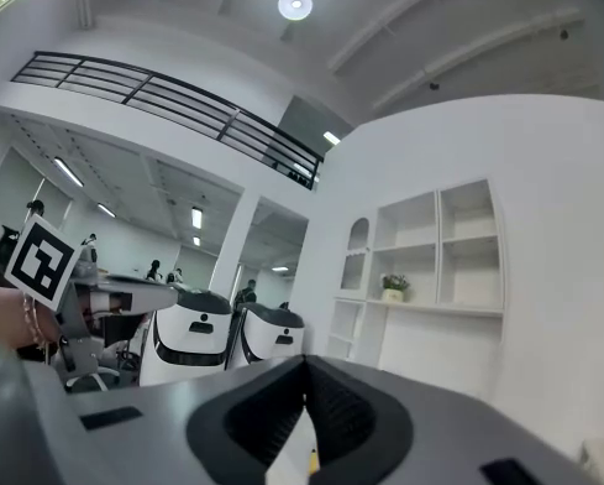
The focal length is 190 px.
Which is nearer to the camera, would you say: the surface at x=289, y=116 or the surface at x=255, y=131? the surface at x=255, y=131
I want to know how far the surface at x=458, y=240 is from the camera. 0.71 m
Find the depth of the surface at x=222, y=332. 1.23 m
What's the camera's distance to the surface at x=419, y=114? 1.52 m
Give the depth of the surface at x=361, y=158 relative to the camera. 2.11 m
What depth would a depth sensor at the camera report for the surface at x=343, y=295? 1.17 m
